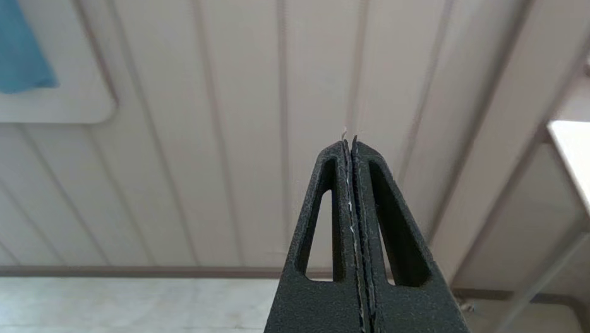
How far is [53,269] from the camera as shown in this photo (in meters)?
1.198

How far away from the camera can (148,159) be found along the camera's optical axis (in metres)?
0.863

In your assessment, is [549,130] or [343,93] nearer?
[549,130]

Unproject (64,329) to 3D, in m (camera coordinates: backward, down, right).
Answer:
(-1.111, 0.431, -0.609)

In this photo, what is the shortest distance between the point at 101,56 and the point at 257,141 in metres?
0.306

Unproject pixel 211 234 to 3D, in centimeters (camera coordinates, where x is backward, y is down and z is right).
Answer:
(-105.8, 17.3, -21.2)

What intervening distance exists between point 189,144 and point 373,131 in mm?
364

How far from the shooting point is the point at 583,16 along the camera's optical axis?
0.430m

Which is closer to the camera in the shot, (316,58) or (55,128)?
(316,58)

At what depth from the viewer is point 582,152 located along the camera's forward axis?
0.483 m

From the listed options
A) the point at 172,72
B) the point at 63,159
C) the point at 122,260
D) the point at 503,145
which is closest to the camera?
the point at 503,145

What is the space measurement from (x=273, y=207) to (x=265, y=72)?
370mm

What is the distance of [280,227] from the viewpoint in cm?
103.3

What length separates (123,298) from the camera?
115.5 centimetres

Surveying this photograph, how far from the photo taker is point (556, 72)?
1.569 feet

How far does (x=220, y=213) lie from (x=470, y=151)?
0.573 m

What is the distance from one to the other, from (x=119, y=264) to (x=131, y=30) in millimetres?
750

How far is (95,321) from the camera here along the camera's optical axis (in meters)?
1.120

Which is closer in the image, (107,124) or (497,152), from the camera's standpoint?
(497,152)

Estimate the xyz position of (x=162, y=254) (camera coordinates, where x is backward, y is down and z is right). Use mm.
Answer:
(-1126, 236, -357)

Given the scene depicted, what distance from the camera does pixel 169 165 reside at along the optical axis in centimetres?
87.5

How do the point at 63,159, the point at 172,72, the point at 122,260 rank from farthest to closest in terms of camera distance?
the point at 122,260
the point at 63,159
the point at 172,72

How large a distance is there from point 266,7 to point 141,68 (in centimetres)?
24.3
